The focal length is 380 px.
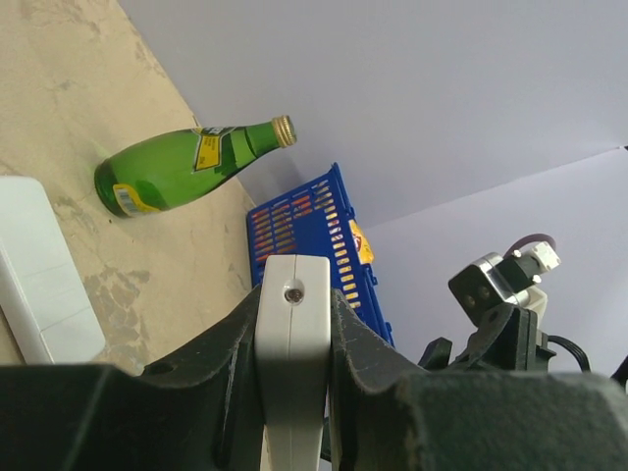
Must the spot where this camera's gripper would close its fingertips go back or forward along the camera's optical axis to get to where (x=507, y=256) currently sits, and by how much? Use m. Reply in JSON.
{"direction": "forward", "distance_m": 0.111}

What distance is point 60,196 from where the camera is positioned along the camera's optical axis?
0.988ft

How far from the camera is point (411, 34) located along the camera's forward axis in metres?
0.614

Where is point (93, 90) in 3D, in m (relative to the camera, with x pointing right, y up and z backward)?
(-0.233, 0.152, -0.388)

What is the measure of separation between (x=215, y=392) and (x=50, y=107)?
357 mm

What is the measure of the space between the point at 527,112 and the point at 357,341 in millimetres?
872

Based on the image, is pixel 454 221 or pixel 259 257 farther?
pixel 454 221

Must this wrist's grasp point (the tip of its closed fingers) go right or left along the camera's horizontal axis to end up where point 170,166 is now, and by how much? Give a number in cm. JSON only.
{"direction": "left", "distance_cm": 12.4}

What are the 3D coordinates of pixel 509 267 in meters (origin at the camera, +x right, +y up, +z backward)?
(0.127, -0.019, -0.255)

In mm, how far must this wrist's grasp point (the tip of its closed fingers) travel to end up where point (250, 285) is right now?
546

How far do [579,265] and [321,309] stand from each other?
2.993 ft

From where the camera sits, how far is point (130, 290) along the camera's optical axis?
0.353 meters

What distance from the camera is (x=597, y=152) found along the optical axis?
952mm

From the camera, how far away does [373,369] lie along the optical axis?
78 millimetres

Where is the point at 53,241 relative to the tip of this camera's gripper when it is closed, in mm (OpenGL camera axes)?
(-175, 22, -111)

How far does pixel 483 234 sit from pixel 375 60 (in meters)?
0.510

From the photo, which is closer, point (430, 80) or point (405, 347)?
point (430, 80)

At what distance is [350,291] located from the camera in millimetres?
603

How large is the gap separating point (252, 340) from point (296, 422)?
36mm

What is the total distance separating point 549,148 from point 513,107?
0.675ft

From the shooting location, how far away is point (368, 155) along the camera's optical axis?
819mm

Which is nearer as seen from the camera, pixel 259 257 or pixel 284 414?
pixel 284 414

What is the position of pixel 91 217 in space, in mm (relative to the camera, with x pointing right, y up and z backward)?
(-199, 18, -330)

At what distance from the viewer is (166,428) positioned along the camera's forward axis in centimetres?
4.8

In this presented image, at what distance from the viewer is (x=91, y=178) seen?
13.59 inches

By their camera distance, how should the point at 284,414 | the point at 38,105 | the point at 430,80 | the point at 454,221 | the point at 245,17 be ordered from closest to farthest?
the point at 284,414 → the point at 38,105 → the point at 245,17 → the point at 430,80 → the point at 454,221

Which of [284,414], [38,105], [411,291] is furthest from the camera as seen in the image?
[411,291]
